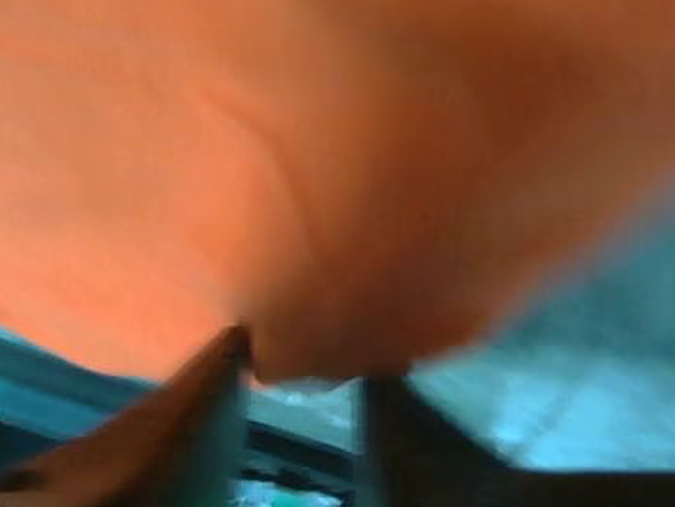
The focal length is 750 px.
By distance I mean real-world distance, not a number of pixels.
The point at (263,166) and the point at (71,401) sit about 30 cm from each other.
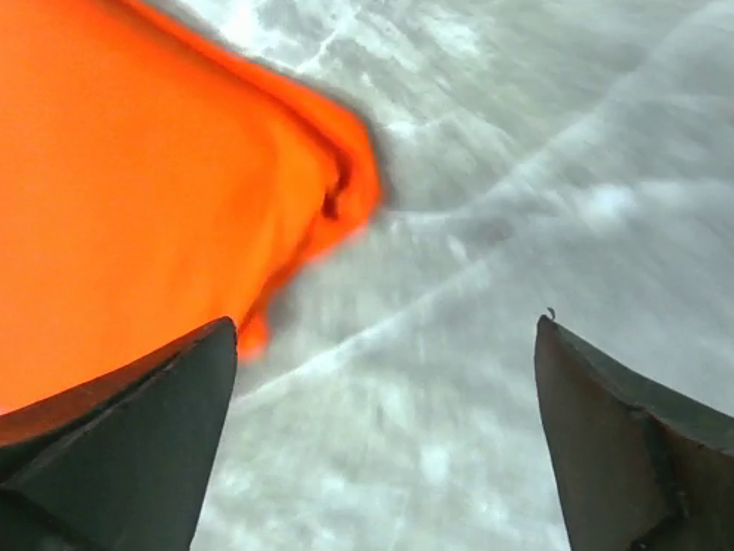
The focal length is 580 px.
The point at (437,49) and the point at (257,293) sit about 11 cm from each other.
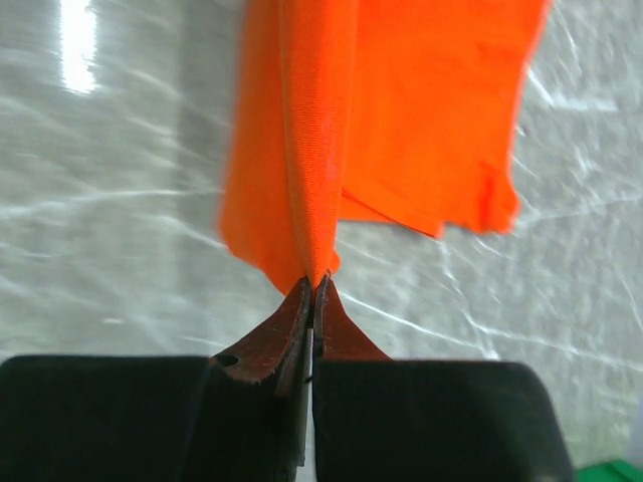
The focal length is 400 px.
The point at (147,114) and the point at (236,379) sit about 27 cm from each other.
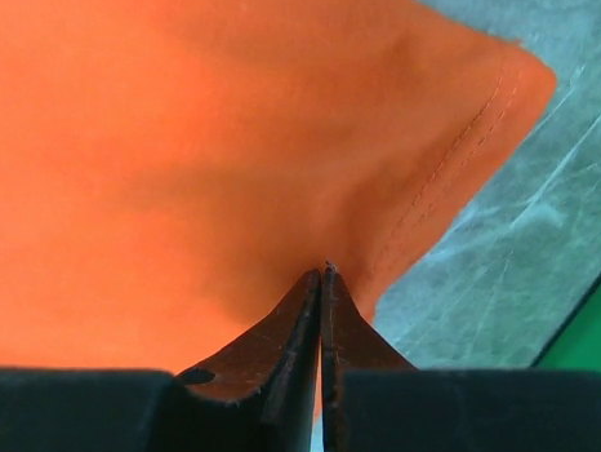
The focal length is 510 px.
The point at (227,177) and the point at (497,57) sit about 8 cm from each other.
